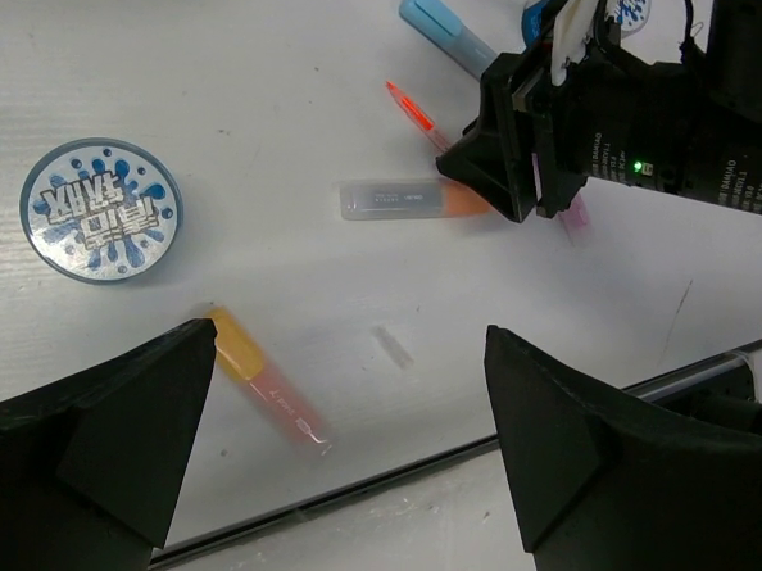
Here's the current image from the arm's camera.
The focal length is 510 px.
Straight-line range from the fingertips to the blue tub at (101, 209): 5.3 inches.
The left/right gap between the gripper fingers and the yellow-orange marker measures 2.2 inches left.
